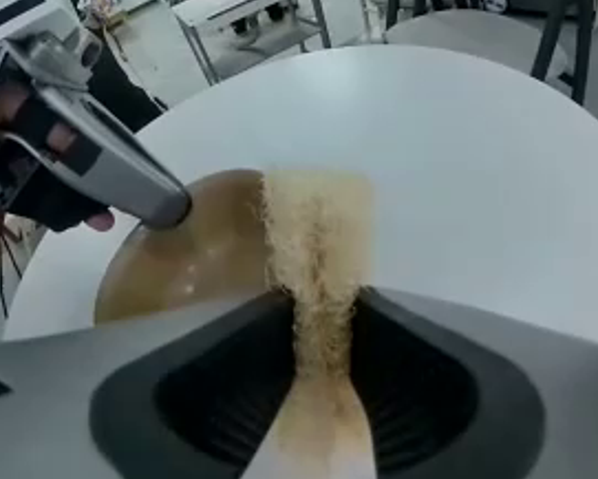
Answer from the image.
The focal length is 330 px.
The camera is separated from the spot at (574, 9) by 36.7 cm.
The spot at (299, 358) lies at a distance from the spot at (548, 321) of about 12.5 cm.
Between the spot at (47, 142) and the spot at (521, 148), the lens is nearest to the spot at (47, 142).
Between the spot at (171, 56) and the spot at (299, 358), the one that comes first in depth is the spot at (299, 358).
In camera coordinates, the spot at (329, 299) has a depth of 10.8 cm.
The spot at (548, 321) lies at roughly 14.8 cm from the camera.
